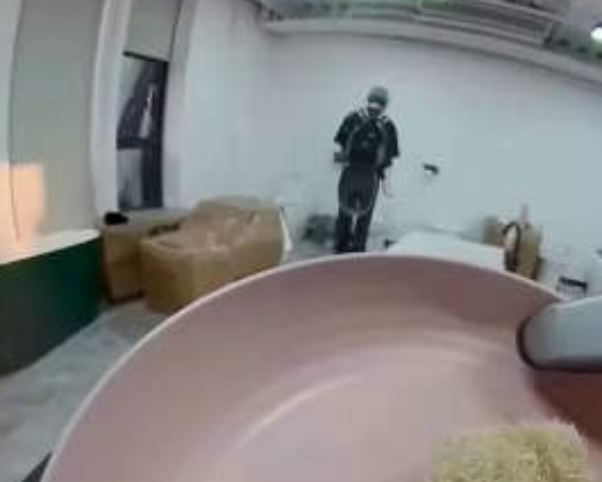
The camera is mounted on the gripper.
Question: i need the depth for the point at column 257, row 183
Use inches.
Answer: 192.0 inches from the camera.

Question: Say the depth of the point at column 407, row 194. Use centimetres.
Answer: The camera is 423.4 centimetres from the point at column 407, row 194.

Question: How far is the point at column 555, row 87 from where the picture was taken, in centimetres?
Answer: About 328.4 centimetres from the camera.

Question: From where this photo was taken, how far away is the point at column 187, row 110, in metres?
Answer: Its depth is about 3.765 metres.

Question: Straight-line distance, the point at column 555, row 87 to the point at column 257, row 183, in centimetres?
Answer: Around 375.5 centimetres, point to point.

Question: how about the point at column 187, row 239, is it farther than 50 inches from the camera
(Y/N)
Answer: Y

